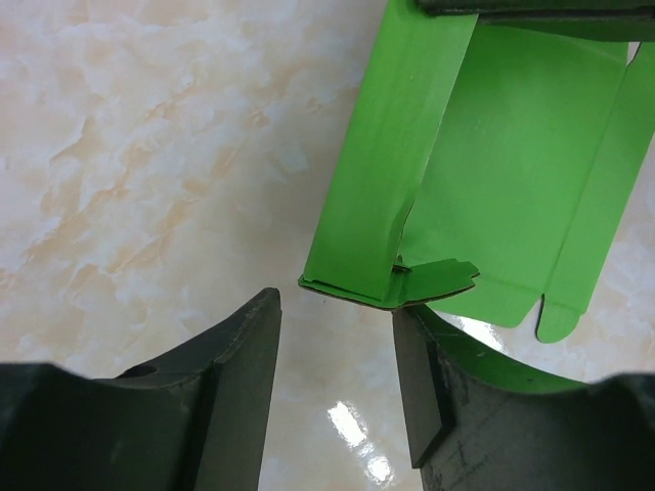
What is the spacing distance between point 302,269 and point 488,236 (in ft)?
0.313

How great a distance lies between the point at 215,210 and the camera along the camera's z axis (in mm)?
192

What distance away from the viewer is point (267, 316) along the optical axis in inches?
4.76

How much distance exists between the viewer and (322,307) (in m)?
0.193

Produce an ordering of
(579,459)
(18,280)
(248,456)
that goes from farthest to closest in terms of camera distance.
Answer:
1. (18,280)
2. (248,456)
3. (579,459)

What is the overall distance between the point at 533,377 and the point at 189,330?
155 millimetres

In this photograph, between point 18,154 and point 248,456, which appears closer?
point 248,456

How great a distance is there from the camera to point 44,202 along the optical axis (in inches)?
7.24

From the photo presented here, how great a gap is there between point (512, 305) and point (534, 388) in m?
0.157

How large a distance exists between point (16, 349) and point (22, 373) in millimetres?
185

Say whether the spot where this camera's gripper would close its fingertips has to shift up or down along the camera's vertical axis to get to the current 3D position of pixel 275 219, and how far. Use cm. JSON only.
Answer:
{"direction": "up", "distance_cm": 3.2}

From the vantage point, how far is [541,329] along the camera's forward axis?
20.5cm

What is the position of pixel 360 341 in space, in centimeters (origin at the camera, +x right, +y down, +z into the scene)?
(1.4, 4.6, 19.3)

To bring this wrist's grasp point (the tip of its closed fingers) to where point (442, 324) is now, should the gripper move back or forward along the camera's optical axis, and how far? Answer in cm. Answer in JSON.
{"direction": "back", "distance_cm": 4.5}

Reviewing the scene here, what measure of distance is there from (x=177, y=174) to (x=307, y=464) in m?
0.151

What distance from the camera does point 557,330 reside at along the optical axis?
0.206m

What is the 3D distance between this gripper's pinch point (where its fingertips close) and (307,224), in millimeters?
58

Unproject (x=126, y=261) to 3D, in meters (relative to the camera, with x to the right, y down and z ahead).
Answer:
(-0.096, 0.007, 0.185)

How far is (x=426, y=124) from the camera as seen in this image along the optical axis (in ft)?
0.341

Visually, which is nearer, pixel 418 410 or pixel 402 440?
pixel 418 410

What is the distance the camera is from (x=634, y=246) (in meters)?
0.215

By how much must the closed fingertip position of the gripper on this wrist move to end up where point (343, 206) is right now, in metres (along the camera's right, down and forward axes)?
(0.002, -0.030, -0.038)

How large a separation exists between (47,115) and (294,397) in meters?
0.178

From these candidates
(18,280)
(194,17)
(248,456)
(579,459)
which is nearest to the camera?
(579,459)

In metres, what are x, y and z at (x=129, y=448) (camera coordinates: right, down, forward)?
(-0.026, 0.025, 0.050)

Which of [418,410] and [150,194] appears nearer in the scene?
[418,410]

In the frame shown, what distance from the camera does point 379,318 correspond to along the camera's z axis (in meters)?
0.196
